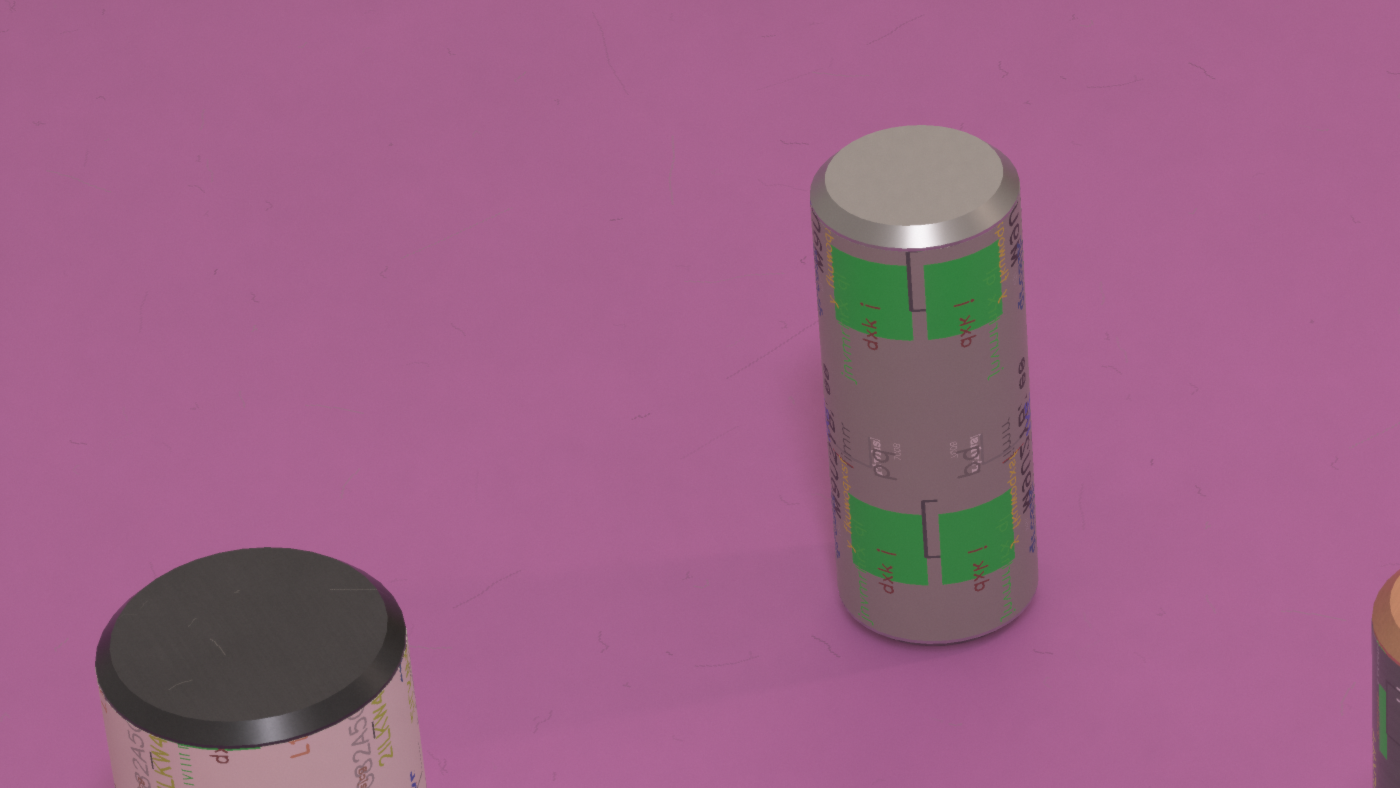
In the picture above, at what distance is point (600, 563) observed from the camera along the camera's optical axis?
1616mm

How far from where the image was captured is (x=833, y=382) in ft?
5.05

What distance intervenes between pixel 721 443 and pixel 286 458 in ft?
0.40

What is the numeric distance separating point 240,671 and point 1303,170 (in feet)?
1.49

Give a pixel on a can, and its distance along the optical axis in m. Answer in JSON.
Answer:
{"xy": [926, 383], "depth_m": 1.522}

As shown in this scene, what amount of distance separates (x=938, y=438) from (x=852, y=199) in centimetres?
6.8

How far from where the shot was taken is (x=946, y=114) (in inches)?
70.02

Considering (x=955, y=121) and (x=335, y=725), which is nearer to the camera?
(x=335, y=725)

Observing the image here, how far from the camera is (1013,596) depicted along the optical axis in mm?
1573

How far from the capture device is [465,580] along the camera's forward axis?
5.295ft

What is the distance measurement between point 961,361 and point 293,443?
234 mm

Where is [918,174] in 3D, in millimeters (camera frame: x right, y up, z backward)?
(55, 55, -1516)

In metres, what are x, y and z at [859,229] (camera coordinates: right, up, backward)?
(0.040, 0.041, -1.502)

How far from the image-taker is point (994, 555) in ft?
5.12

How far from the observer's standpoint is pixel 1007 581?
5.144ft

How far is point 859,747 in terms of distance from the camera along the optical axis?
5.072 ft

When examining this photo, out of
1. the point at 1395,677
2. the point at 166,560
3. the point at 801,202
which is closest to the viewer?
the point at 1395,677
